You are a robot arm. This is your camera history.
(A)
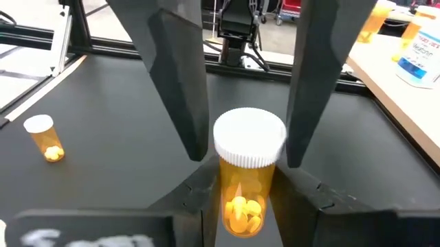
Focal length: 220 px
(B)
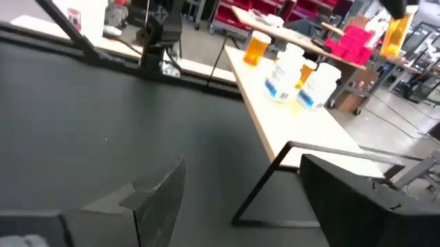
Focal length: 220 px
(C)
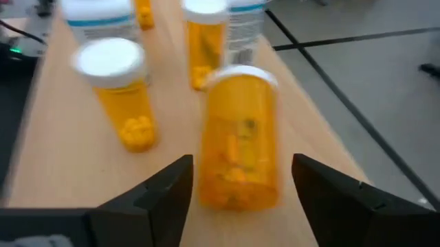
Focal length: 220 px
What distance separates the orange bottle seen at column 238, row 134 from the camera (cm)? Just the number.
10.3

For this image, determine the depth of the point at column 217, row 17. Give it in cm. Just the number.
12.3

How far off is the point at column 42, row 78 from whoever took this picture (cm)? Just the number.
16.2

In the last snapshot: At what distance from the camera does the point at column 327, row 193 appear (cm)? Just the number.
7.5

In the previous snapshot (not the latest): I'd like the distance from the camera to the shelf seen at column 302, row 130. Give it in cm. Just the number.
36.2

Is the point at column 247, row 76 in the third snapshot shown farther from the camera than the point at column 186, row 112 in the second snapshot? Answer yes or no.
no

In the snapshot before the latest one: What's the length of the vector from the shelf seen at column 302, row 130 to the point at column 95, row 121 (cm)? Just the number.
37.2

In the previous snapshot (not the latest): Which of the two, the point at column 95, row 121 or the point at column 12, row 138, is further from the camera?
point at column 95, row 121

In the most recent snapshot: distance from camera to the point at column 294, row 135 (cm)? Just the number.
15.0

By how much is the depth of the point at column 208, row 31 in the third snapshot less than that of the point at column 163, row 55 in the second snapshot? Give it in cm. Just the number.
47.4

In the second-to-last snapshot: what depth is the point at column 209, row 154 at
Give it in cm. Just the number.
45.8

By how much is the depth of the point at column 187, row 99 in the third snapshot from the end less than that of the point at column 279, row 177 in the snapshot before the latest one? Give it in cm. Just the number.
40.2

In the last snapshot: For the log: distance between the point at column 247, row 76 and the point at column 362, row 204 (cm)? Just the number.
7.8

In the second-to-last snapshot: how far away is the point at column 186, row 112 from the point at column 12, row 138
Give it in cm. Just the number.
31.4

